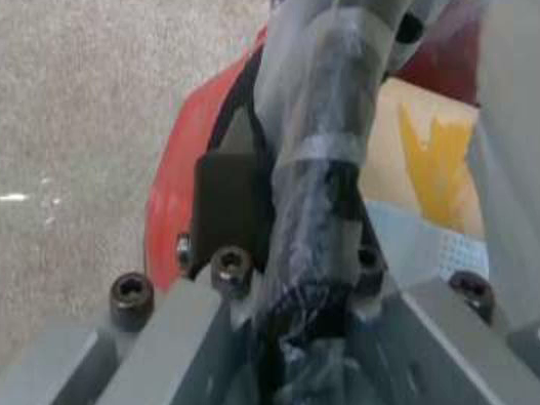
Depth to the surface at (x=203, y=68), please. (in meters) 0.501 meters
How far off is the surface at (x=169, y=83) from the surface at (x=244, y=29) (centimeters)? 11.4 centimeters
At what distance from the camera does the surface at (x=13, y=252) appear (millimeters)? 367 millimeters
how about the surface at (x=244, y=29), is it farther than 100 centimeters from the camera no
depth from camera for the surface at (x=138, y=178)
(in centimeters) 43.5 centimeters
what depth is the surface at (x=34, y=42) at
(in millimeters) 410 millimeters
